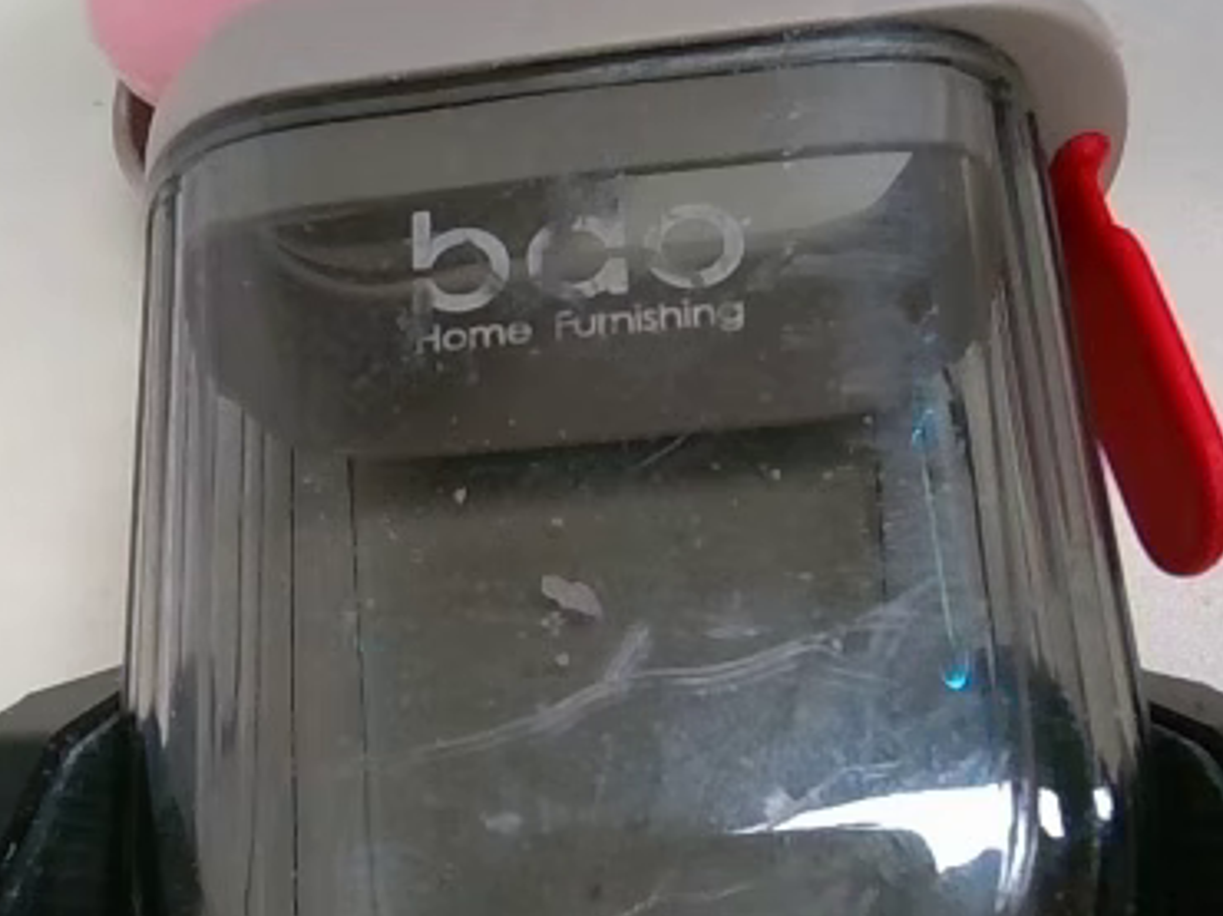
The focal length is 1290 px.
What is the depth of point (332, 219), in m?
0.089
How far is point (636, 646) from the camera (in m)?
0.084
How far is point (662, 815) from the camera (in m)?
0.080
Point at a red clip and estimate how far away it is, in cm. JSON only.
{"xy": [1142, 378], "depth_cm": 9.1}
